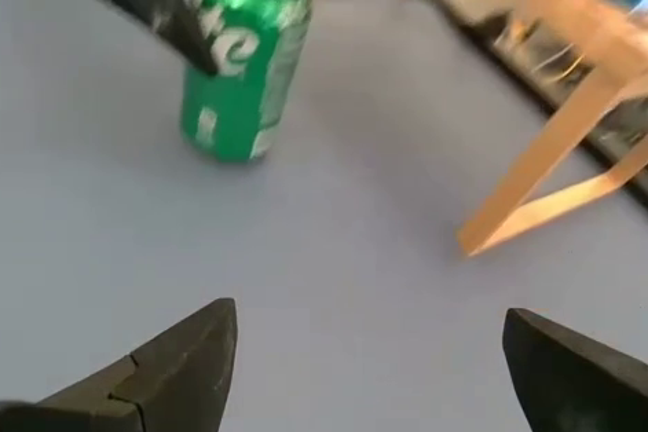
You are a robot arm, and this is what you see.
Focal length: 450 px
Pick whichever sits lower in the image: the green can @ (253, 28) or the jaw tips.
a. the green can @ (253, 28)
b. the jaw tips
b
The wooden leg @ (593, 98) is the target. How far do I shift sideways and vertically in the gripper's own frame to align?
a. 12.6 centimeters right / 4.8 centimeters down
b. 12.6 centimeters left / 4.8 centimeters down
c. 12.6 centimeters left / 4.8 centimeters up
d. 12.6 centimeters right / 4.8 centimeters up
d
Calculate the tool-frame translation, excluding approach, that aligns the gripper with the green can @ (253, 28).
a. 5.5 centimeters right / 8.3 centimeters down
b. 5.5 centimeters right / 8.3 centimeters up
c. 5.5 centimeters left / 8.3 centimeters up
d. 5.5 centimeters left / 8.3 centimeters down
c
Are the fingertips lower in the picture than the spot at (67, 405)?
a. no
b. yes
a
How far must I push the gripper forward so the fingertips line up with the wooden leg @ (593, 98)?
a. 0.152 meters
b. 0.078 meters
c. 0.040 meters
a
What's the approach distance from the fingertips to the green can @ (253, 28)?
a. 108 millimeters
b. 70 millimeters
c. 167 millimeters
c
